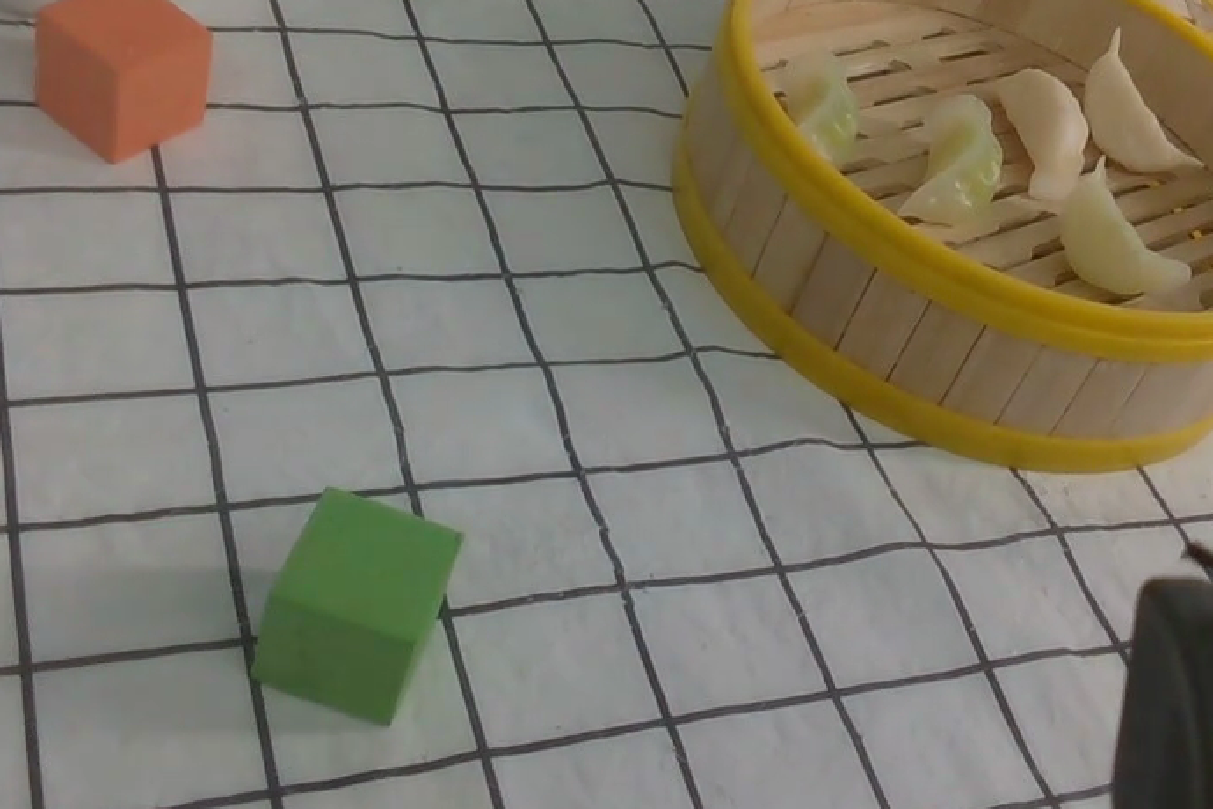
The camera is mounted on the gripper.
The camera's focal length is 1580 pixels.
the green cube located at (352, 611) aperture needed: 3.6 cm.
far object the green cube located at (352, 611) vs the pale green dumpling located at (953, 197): The pale green dumpling.
